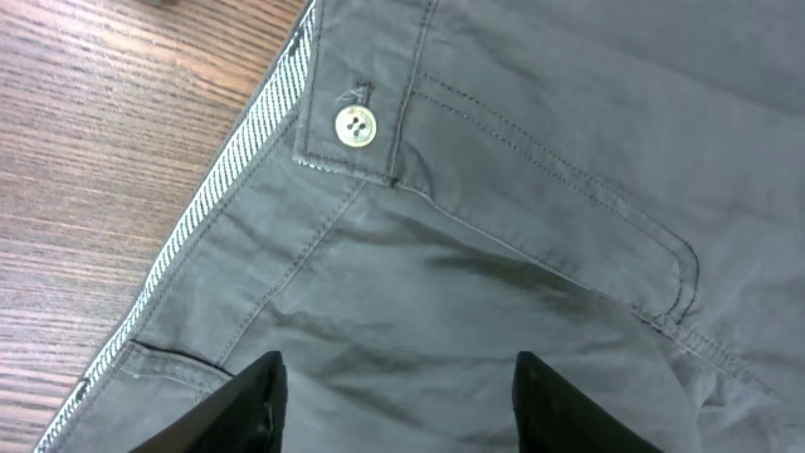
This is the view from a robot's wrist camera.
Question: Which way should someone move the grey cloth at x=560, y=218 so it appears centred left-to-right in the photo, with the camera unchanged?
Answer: left

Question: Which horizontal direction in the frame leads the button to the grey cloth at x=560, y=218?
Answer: right

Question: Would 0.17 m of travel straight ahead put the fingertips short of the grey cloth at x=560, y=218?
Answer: No

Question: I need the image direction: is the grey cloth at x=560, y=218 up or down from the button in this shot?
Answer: down

